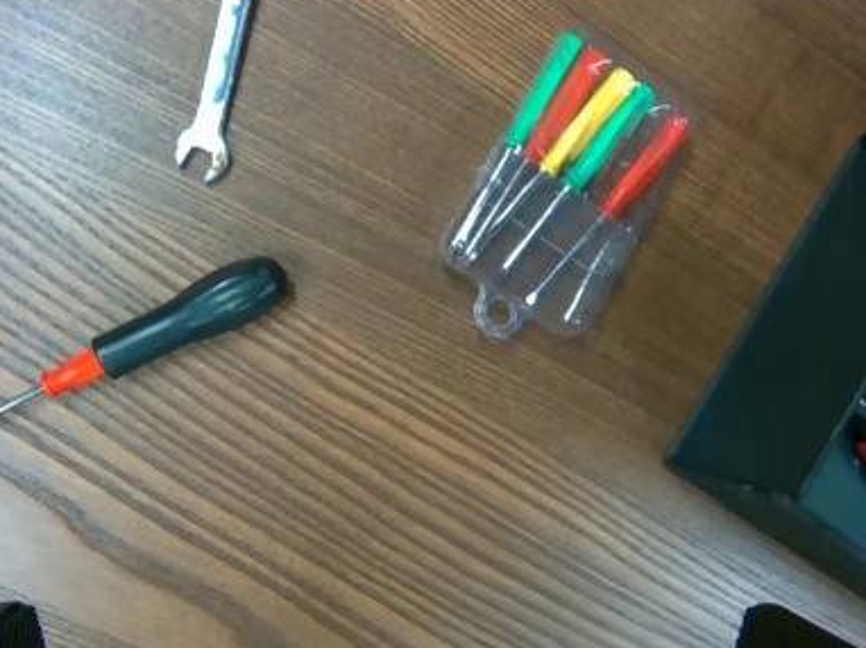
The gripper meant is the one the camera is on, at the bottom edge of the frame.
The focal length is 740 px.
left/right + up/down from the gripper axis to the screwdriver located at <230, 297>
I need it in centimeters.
6.2 cm left and 2.2 cm down.
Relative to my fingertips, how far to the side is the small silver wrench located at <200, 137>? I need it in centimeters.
7.5 cm left.
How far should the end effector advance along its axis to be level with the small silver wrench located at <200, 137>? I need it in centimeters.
22.5 cm.
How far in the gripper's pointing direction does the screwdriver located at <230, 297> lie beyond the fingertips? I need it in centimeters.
19.0 cm.
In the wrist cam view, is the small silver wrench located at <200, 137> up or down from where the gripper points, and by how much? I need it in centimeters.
3.1 cm up.
